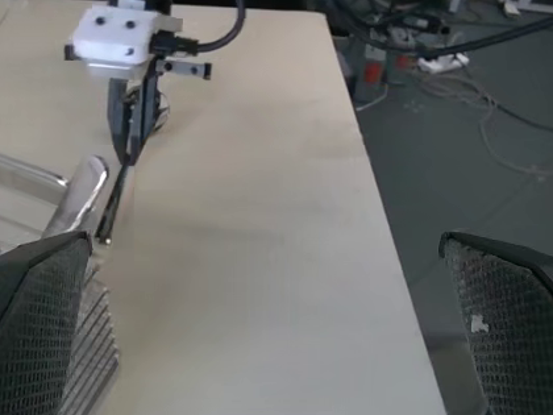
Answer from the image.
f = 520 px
Q1. Which is at a greater distance from the camera, pixel (x=161, y=115) or pixel (x=435, y=391)? Tell me briefly.
A1. Pixel (x=161, y=115) is further.

Q2. Which is at a greater distance from the camera, pixel (x=167, y=24) or pixel (x=116, y=349)? Tell me briefly.
A2. Pixel (x=167, y=24) is further.

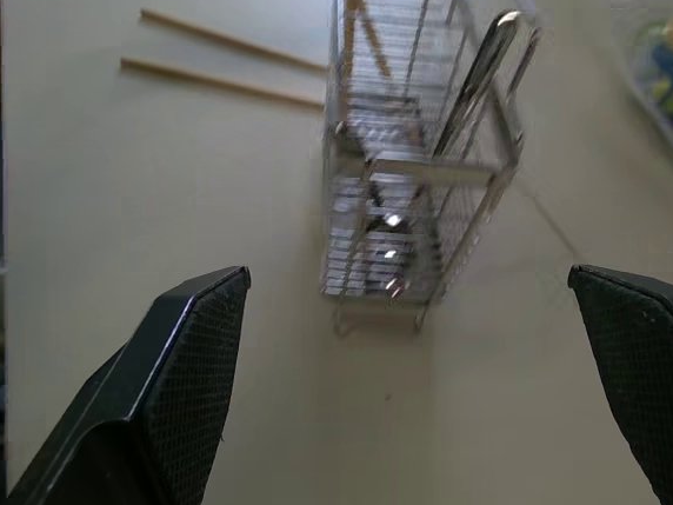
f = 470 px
Q3. Which is at a greater distance from the camera, pixel (x=665, y=483) or pixel (x=606, y=271)? Tell me briefly.
A3. Pixel (x=606, y=271) is further.

